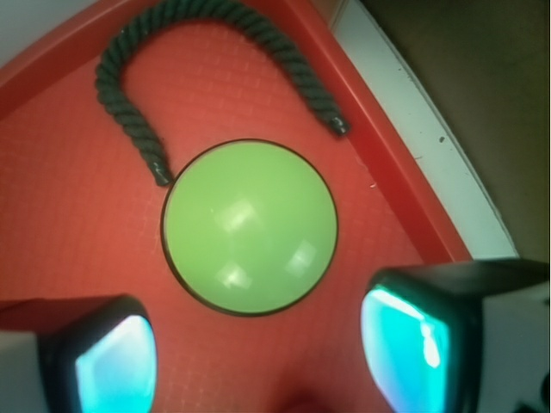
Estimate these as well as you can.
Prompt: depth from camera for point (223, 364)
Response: Somewhere near 14.6 cm.

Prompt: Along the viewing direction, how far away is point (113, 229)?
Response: Its depth is about 14.7 cm.

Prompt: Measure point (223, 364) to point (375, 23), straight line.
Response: Somewhere around 21.3 cm.

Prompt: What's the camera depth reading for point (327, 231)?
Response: It's 11.8 cm away.

